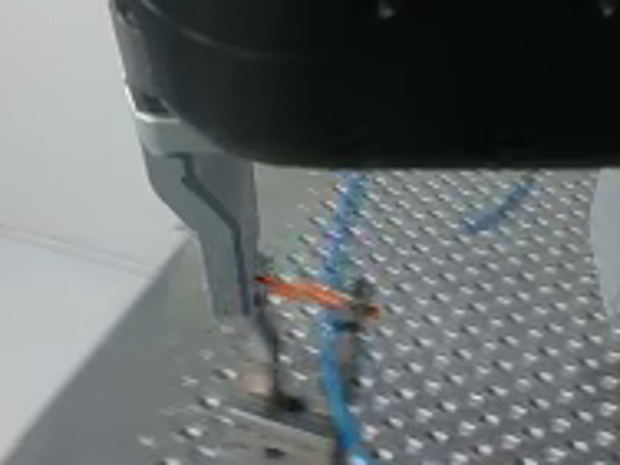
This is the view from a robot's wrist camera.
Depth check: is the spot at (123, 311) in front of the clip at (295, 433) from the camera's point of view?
no
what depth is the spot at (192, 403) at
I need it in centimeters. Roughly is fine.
That's 45 cm.
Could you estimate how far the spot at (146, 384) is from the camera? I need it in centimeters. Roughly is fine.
That's 46 cm.
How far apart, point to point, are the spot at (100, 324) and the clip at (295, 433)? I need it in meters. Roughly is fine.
Around 1.31 m.
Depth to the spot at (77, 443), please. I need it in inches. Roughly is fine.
The depth is 17 in.
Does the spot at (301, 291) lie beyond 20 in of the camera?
no
